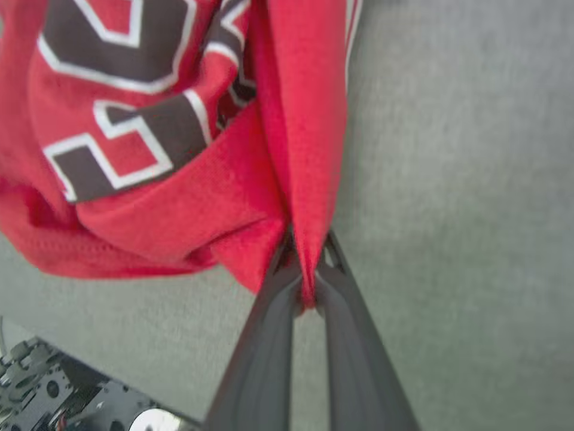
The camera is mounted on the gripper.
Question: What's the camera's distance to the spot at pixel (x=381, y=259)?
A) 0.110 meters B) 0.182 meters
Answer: A

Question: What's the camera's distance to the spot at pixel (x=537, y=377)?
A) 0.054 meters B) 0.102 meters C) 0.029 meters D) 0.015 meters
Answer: B

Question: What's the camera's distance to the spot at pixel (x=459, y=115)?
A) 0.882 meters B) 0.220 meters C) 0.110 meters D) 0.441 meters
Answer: C

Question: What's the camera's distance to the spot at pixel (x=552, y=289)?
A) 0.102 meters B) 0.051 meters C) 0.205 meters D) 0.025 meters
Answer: A

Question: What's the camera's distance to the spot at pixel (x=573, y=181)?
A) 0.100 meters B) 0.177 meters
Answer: A

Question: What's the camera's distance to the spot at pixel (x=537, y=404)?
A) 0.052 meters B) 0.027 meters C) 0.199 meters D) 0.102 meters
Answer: D

